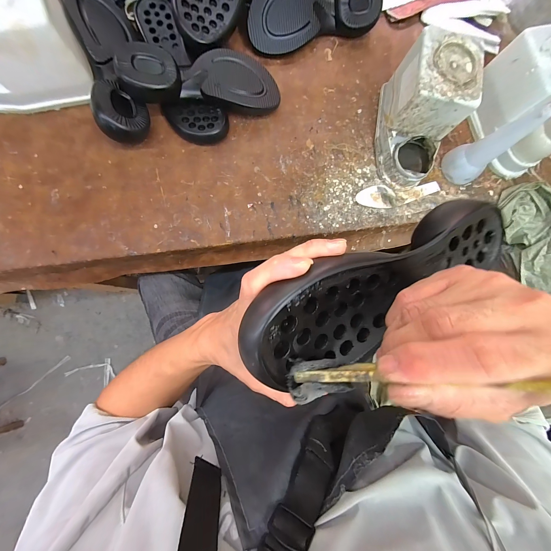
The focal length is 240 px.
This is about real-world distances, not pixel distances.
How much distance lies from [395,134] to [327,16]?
24.7cm

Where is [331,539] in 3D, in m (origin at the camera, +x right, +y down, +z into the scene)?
(0.039, 0.182, 0.165)

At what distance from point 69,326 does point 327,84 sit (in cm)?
123.9

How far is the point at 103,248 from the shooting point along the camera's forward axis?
0.382 m

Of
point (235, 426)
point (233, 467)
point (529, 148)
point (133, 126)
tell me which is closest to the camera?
point (233, 467)

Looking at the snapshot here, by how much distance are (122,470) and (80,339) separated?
3.480ft

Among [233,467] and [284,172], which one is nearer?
[233,467]

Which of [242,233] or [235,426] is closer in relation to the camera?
[235,426]

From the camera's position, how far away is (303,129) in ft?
1.432

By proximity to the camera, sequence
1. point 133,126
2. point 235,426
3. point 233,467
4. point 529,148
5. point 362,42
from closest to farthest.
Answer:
point 233,467 → point 235,426 → point 133,126 → point 529,148 → point 362,42

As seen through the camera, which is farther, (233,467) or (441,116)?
(441,116)

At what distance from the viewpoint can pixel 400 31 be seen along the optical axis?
1.552ft

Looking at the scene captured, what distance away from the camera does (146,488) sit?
180 mm

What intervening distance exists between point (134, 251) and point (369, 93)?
0.516 metres

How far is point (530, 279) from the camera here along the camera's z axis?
1.557 ft

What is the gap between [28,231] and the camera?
373 millimetres

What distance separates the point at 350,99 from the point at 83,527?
2.130 ft

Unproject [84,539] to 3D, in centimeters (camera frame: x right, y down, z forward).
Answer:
(-13.5, 18.7, 16.9)

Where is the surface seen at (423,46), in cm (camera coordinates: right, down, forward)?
(21.5, -33.3, 34.7)

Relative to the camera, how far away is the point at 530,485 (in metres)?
0.200

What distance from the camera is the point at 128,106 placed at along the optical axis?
0.363 m

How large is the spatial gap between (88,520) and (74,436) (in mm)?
121

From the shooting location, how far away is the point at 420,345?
106 mm
